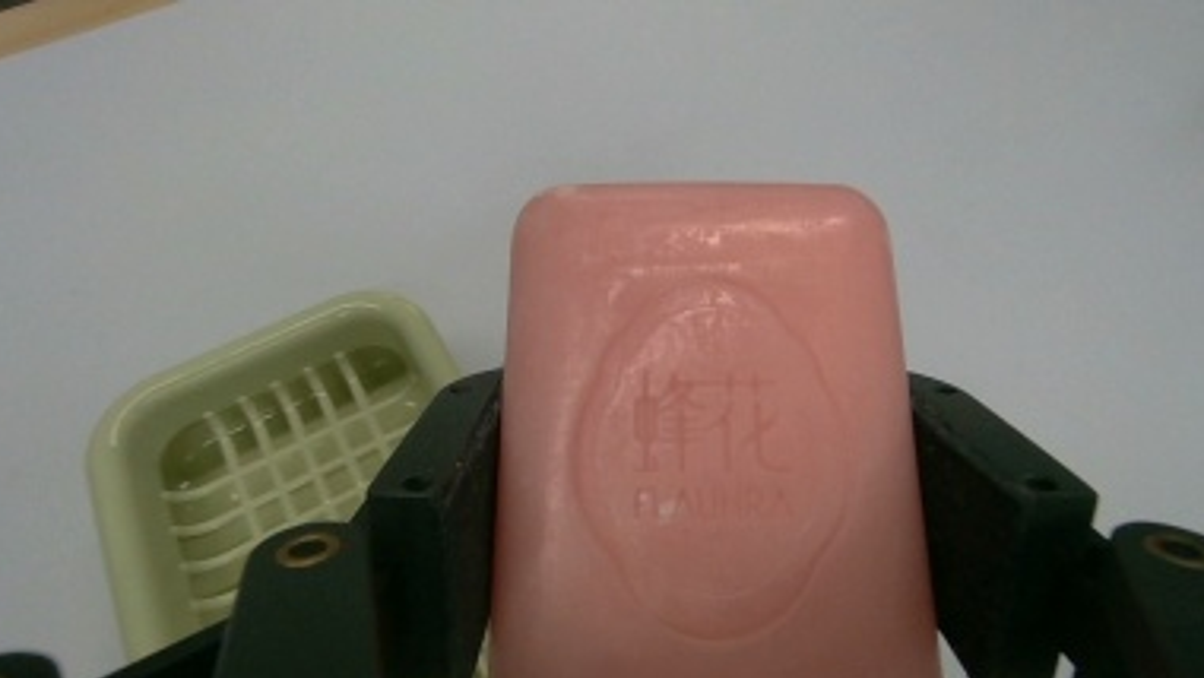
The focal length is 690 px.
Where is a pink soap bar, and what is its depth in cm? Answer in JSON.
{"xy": [711, 609], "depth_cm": 6.9}
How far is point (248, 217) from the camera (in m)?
0.232
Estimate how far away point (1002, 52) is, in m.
0.278
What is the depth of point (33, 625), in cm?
17.0
